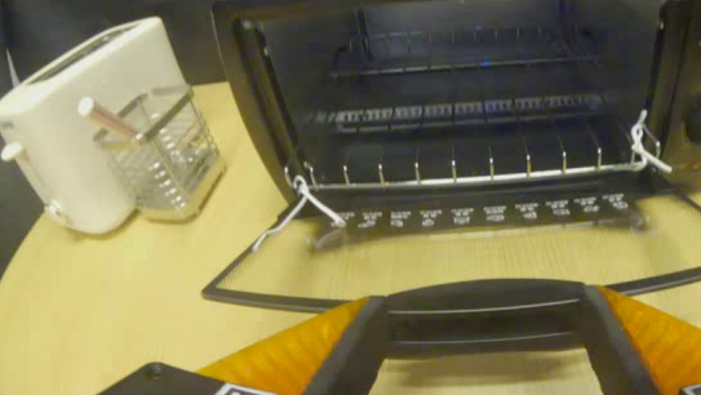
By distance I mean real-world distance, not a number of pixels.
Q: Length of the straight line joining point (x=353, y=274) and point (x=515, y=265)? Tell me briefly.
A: The distance is about 11.3 cm.
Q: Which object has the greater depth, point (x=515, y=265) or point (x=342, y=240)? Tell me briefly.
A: That would be point (x=342, y=240).
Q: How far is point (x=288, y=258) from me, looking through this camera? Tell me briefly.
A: That's 32.0 cm.
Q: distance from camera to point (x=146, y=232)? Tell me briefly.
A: Its depth is about 38.8 cm.
